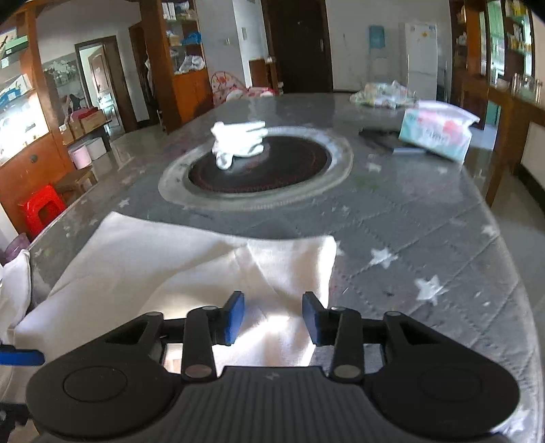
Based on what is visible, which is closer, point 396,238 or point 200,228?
point 396,238

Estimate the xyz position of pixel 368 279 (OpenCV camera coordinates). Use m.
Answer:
(0.076, 0.034, 0.188)

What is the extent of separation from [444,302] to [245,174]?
0.30 metres

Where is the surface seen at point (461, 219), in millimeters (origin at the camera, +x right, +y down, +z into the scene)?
(209, -18, 223)

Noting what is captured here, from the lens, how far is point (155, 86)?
2652mm

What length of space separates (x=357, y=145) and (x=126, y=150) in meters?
3.64

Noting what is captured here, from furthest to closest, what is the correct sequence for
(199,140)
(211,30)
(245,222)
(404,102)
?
(211,30), (404,102), (199,140), (245,222)

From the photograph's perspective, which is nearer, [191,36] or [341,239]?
[341,239]

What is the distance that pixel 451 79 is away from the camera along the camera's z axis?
99.91 inches

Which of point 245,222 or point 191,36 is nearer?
point 245,222

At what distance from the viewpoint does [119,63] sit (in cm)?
311.9

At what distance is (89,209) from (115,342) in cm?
40.4

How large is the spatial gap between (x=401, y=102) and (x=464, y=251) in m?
0.61

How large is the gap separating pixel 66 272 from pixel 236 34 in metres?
3.75

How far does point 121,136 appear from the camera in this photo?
3692 mm

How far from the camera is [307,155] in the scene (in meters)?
0.38

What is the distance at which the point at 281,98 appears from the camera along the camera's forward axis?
0.78 m

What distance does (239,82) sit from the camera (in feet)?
10.26

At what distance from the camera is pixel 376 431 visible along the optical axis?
35 mm

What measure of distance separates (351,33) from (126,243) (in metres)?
4.32

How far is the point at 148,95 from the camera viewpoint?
10.995ft

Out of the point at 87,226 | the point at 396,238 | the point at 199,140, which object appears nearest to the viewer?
the point at 396,238

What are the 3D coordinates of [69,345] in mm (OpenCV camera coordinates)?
(-181, 98, 155)
